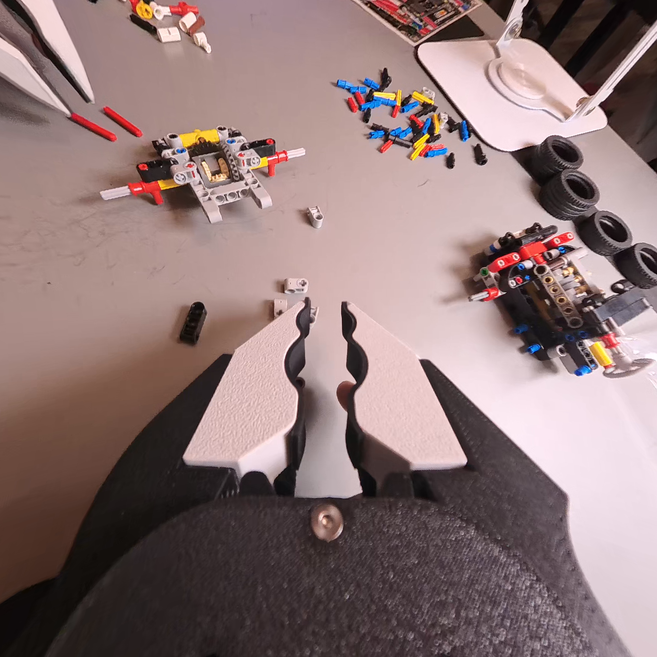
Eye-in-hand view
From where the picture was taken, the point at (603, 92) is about 11.3 in away.
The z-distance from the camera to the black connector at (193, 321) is 6.3 in.
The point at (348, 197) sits 8.7 in from the camera.
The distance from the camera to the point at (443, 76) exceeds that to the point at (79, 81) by 5.4 in.
